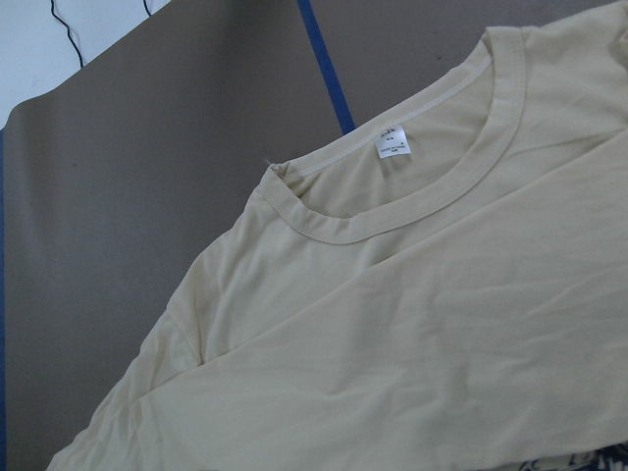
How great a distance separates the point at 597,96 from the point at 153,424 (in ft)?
1.20

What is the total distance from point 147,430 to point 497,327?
26.2 cm

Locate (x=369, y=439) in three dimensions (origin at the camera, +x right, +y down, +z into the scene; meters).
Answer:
(0.029, 0.111, 0.246)

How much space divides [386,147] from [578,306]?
14.5 centimetres

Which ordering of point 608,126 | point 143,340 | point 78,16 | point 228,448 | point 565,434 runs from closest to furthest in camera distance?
point 565,434 < point 608,126 < point 228,448 < point 143,340 < point 78,16

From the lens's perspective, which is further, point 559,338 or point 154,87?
point 154,87

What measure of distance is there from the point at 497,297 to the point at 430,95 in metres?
0.14

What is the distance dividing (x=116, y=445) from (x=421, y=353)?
252 mm

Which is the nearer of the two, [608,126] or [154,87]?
[608,126]

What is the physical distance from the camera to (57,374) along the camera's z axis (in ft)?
1.32

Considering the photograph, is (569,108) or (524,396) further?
(569,108)

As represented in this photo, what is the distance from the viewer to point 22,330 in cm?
43.9

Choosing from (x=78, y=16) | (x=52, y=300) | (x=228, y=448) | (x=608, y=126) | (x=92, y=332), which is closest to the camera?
(x=608, y=126)

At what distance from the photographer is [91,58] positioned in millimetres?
681

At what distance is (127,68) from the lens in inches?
18.27

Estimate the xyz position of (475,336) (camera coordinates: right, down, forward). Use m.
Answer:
(0.089, 0.056, 0.251)

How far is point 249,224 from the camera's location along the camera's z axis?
0.34 meters

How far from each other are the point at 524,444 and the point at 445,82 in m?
0.22

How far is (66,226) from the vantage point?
44.7 centimetres

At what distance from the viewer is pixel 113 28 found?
67.3 centimetres

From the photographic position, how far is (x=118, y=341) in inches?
14.90

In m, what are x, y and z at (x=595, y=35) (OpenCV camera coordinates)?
(0.162, -0.115, 0.262)

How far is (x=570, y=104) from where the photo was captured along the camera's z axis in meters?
0.26
